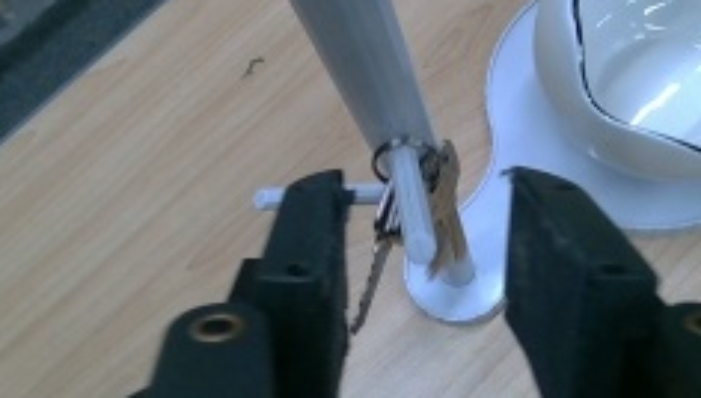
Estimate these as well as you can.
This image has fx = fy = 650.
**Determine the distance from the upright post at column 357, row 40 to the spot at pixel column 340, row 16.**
About 8 mm

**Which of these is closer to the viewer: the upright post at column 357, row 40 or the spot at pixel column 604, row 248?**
The spot at pixel column 604, row 248

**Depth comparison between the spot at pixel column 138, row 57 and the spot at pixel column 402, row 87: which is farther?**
The spot at pixel column 138, row 57

